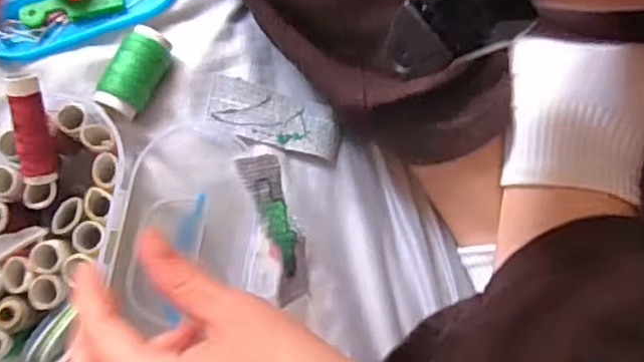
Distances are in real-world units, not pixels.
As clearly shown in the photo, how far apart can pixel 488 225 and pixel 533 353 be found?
93mm

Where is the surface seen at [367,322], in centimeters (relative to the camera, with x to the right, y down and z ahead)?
(2.5, 8.1, 38.5)

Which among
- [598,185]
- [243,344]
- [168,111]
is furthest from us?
[168,111]

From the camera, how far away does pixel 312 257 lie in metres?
0.387

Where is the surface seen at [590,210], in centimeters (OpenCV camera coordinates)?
(14.0, 1.5, 35.9)

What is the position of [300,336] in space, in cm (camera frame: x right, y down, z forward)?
(-0.8, 5.6, 23.9)

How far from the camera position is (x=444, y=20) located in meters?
0.278

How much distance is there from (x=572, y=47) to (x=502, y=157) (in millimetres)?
71

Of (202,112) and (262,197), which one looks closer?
(262,197)

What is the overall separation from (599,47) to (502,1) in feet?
0.412

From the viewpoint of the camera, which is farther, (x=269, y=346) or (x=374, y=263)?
(x=374, y=263)

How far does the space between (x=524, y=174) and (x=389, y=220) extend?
0.281 feet

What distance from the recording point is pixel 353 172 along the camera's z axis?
41.0 centimetres

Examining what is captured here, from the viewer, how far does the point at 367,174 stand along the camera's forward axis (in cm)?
41.3

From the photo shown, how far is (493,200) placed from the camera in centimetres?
39.3

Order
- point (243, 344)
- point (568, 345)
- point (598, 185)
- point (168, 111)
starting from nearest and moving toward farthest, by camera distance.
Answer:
point (243, 344) → point (568, 345) → point (598, 185) → point (168, 111)

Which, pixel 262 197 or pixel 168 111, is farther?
pixel 168 111

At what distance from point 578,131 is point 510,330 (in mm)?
114

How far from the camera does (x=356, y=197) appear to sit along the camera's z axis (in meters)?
0.409

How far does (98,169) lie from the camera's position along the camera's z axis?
34.6 centimetres

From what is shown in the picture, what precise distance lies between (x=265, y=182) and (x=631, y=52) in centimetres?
20.8

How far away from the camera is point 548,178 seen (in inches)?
14.32

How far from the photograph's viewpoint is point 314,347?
0.779 ft
